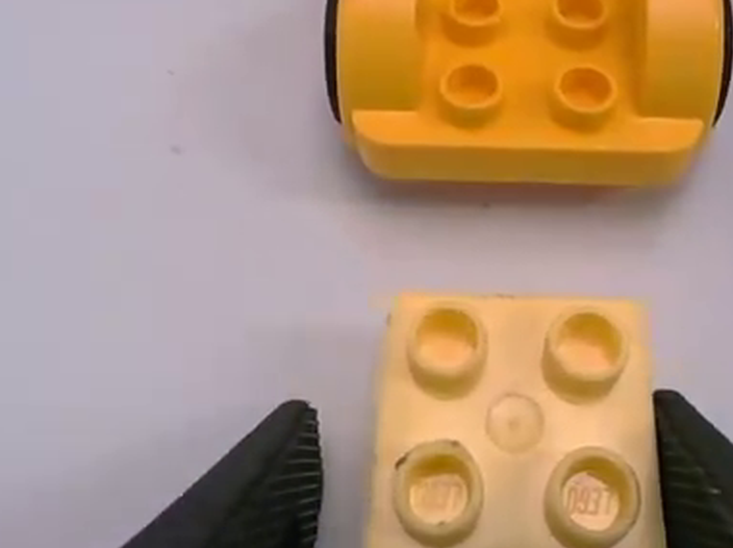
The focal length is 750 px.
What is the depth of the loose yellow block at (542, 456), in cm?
8.3
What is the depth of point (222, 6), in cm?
14.9
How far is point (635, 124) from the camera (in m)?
0.11
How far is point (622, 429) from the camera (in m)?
0.08
